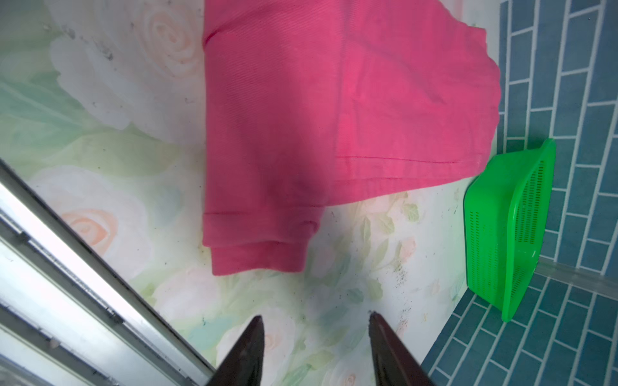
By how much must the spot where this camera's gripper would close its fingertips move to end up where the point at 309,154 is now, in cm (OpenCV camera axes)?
(-0.1, -8.0, 6.6)

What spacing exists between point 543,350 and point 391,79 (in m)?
0.724

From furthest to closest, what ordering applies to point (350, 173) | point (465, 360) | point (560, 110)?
point (465, 360) → point (560, 110) → point (350, 173)

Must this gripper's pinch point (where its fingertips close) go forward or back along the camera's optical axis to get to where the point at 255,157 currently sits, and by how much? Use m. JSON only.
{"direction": "forward", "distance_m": 0.065}

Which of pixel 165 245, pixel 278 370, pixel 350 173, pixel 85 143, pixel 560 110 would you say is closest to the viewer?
pixel 85 143

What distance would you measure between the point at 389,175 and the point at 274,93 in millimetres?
175

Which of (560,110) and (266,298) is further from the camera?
(560,110)

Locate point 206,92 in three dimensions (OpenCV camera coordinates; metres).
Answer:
(-0.074, -0.071, 0.156)

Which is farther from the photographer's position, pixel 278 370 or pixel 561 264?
pixel 561 264

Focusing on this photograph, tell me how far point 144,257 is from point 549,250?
0.893m

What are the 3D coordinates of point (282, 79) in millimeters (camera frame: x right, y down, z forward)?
(-19, -76, 150)

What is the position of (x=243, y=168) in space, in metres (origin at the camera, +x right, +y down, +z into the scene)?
(-0.049, -0.020, 0.161)

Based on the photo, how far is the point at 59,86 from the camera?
4.99 inches

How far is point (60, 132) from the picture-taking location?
0.130m

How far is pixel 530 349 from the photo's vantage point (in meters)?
0.533

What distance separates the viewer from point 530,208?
55.6 centimetres

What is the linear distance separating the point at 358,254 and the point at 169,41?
0.293 m

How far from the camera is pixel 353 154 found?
235 millimetres

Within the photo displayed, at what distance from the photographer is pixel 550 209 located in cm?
55.0

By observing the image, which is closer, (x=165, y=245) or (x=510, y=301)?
(x=165, y=245)

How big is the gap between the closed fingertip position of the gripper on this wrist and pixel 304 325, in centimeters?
20.4

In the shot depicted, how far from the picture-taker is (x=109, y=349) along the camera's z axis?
163mm

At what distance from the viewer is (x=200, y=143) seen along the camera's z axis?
173 mm

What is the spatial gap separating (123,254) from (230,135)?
0.112 meters

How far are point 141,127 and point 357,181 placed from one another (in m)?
0.195

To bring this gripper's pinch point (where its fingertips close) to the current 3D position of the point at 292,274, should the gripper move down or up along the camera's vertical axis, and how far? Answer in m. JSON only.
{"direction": "down", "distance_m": 0.033}

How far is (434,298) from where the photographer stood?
500 mm
